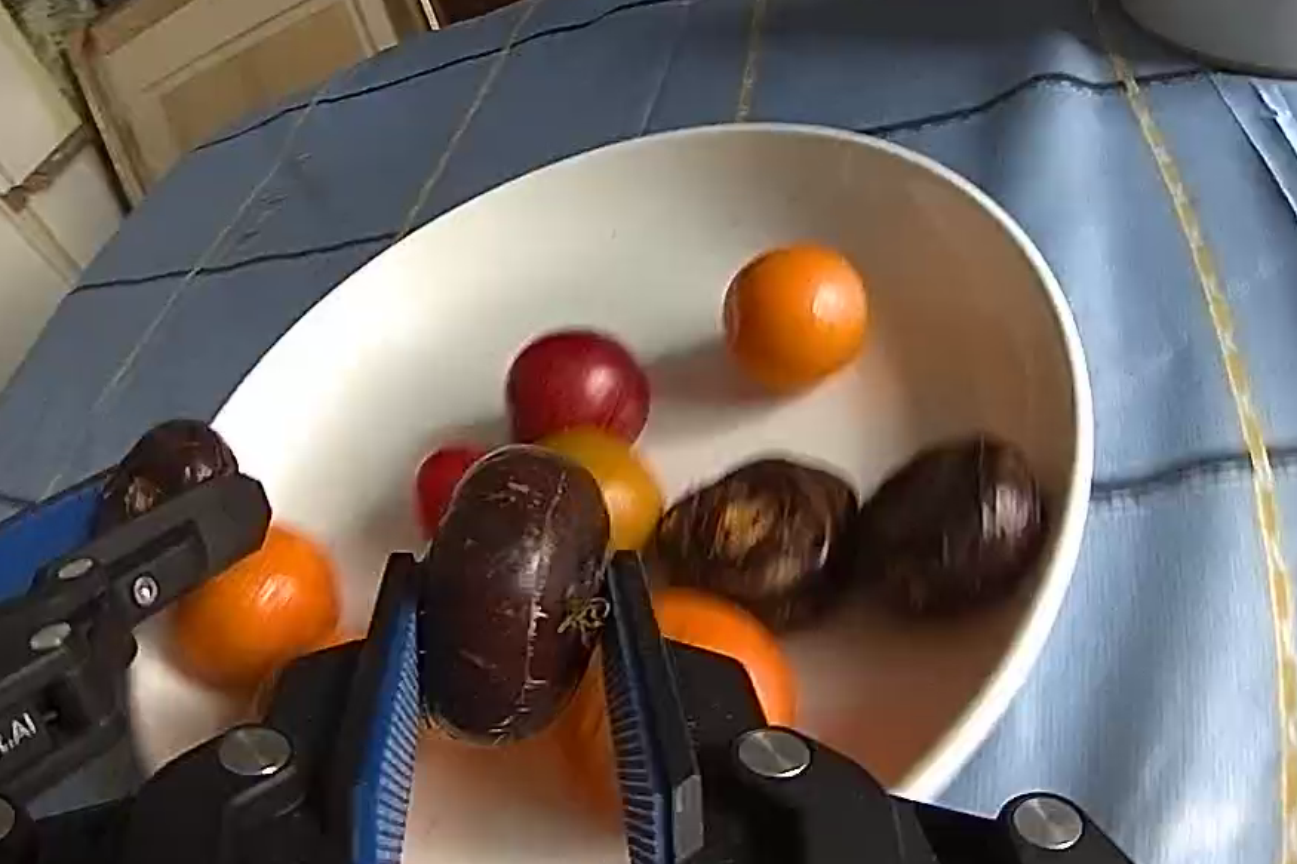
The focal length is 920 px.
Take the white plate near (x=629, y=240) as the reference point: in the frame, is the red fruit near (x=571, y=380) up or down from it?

down

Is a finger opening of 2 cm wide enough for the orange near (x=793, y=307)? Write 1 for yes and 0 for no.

0

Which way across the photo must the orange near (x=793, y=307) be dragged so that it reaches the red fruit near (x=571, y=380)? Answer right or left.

left

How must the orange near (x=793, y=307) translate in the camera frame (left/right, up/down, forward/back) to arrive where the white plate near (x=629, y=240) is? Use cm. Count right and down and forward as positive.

[-3.0, -2.6, +8.8]

